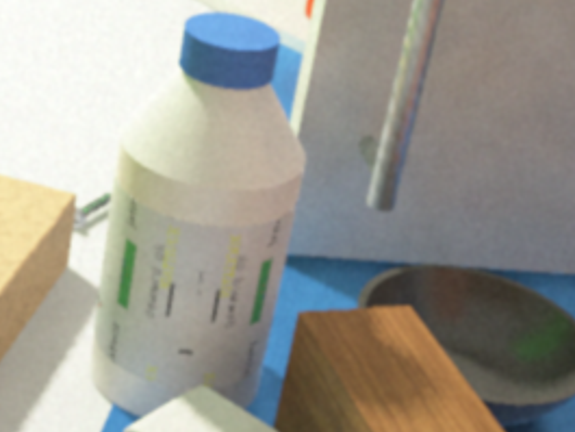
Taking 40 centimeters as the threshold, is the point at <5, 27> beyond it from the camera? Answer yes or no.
yes
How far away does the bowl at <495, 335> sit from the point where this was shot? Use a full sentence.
The distance from the camera to the bowl at <495, 335> comes out to 51.1 centimeters.
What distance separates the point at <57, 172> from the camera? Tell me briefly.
The point at <57, 172> is at a depth of 58.2 centimeters.
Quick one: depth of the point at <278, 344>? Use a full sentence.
Relative to the camera, the point at <278, 344> sits at a depth of 49.5 centimeters.
